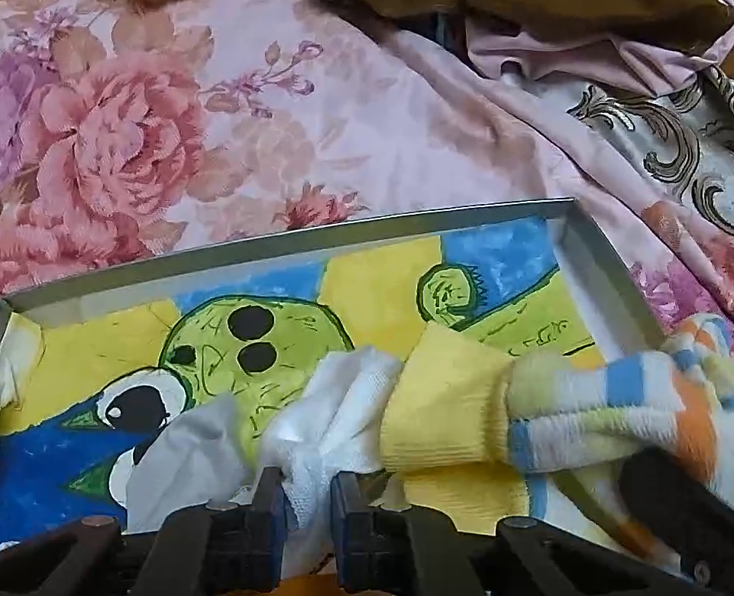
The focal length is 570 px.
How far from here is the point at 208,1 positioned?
0.417m

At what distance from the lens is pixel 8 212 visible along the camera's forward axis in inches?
13.34

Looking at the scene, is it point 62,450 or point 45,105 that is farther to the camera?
point 45,105

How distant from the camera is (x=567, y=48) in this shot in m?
0.378

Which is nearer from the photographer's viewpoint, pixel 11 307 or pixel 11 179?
pixel 11 307

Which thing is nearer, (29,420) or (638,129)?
(29,420)

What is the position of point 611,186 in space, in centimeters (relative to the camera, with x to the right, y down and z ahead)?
(15.8, -7.3, 34.0)

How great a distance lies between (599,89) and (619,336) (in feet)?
0.663

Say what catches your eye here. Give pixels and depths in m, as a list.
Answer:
- floral bedsheet [88,141]: 0.363 m
- cartoon-printed tray [287,252]: 0.318 m
- white cloth [341,424]: 0.153 m

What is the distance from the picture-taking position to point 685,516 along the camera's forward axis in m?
0.110

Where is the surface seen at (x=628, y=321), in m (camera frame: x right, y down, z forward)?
(0.138, 0.010, 0.279)

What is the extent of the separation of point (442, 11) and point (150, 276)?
1.011ft

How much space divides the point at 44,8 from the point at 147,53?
0.113m

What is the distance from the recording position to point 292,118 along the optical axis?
0.389 metres

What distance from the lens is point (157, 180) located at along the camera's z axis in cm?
36.6

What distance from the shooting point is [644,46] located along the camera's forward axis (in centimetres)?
34.6

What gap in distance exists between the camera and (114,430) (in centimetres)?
26.6

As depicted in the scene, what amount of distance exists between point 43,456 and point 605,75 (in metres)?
0.438
